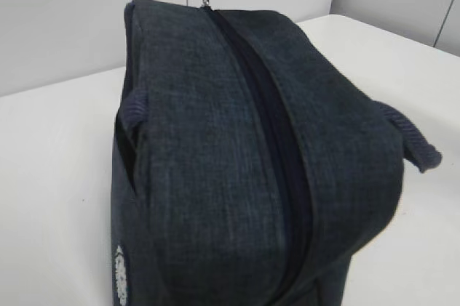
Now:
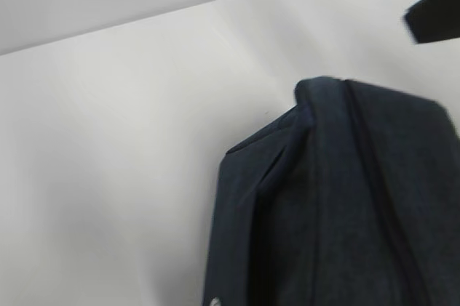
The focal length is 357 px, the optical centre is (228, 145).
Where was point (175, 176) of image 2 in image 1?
[105, 172]
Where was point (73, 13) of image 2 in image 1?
[20, 69]
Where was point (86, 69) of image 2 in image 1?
[30, 109]
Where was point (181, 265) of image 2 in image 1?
[106, 243]
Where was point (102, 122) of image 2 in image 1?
[39, 142]
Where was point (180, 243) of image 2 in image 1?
[106, 224]
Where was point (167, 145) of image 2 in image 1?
[100, 151]
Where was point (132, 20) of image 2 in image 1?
[77, 76]
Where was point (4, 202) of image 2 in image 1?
out of view
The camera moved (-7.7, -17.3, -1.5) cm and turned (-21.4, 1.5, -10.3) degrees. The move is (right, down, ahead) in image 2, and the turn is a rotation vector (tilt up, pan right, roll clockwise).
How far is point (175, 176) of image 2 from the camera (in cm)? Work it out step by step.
Same point in image 1: (105, 172)
Lens distortion: small
With the camera's turn undone = (105, 172) rotated by (21.4, -1.5, 10.3) degrees = (97, 10)
Parallax in y = 10 - 176 = -166 px
Pixels from centre = 10 - 145 = -135 px
Depth = (focal length × move down - pixels from centre × move ahead) / parallax = (357 × (-17.3) - (-135) × (-1.5)) / (-166) = (-6176.1 - 202.5) / (-166) = -6378.6 / (-166) = 38.4 cm
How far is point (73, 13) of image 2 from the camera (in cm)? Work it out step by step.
Same point in image 1: (20, 69)
Lens distortion: small
With the camera's turn undone = (20, 69) rotated by (21.4, -1.5, 10.3) degrees = (-2, -142)
Parallax in y = -142 - 13 = -155 px
Pixels from centre = -142 - 145 = -287 px
Depth = (focal length × move down - pixels from centre × move ahead) / parallax = (357 × (-17.3) - (-287) × (-1.5)) / (-155) = (-6176.1 - 430.5) / (-155) = -6606.6 / (-155) = 42.6 cm
